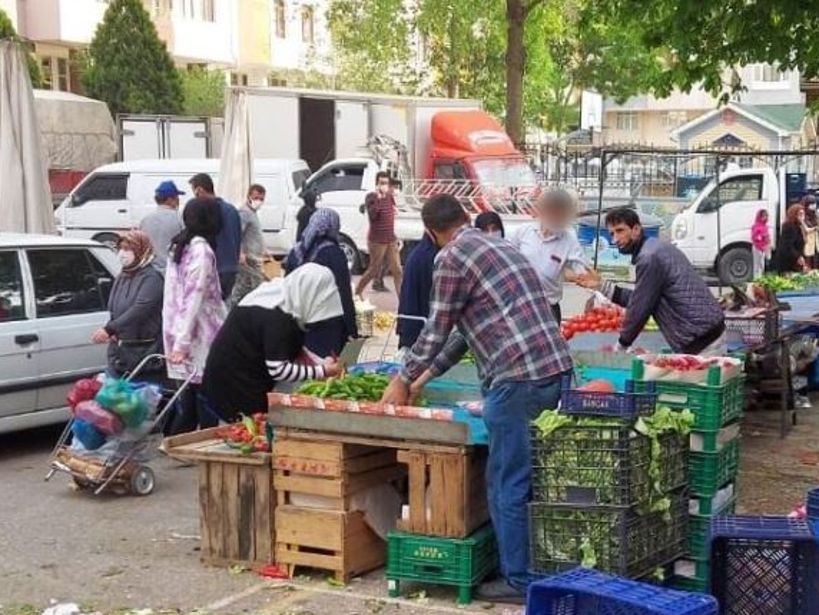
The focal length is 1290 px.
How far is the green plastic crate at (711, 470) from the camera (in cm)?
655.5
